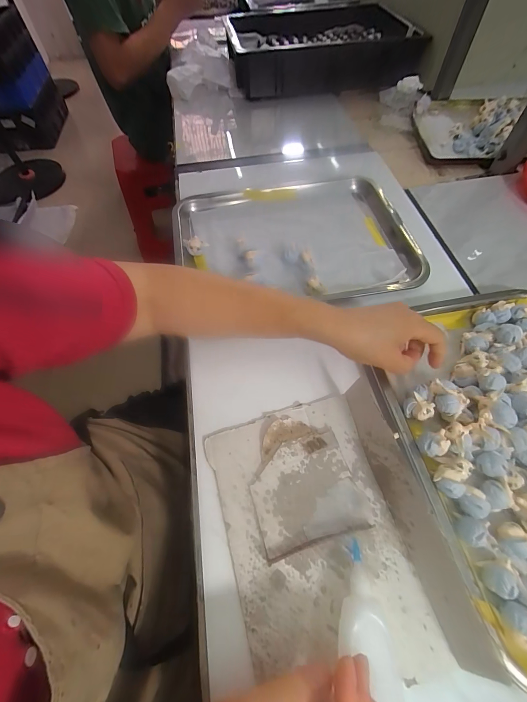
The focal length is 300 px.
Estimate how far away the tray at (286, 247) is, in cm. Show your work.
Edges: (177, 261), (409, 233)
Physical size: about 36.0 cm
Size in pixels = sqrt((409 - 177)^2 + (261 - 233)^2) = 234 px
Distance = focal length * physical size / size in pixels = 300 * 36.0 / 234 = 46.2 cm
